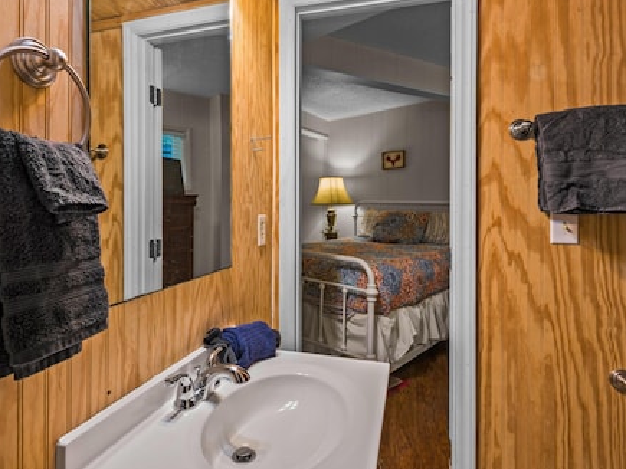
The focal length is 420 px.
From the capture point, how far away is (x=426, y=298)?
2.85 m

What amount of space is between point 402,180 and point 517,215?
2.60 m

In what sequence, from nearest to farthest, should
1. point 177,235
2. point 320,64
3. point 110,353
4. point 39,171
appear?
point 39,171 < point 110,353 < point 177,235 < point 320,64

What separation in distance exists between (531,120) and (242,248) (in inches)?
37.9

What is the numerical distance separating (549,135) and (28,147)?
118cm

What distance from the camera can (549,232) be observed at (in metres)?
1.29

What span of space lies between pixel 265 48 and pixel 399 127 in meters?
2.63

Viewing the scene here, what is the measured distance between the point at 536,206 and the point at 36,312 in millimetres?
1295

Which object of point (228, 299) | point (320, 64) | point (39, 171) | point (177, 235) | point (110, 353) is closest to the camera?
point (39, 171)

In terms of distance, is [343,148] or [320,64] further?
[343,148]

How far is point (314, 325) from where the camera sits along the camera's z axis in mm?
2456

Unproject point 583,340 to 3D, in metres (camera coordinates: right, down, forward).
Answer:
(0.79, 0.31, 1.29)

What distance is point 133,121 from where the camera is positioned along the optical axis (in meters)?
0.82

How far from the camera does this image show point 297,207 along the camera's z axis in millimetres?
1521

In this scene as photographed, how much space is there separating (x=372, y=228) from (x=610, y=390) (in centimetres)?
248

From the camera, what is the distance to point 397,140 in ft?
12.7

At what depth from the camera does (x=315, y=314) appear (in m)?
2.48

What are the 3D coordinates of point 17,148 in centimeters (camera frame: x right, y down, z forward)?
(-36, -11, 50)

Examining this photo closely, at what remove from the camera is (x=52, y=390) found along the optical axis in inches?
26.0

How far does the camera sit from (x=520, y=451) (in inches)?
53.6

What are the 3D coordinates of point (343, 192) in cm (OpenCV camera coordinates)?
(24, -36, 347)

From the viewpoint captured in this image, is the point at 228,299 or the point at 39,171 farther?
the point at 228,299

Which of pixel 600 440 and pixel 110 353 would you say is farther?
pixel 600 440
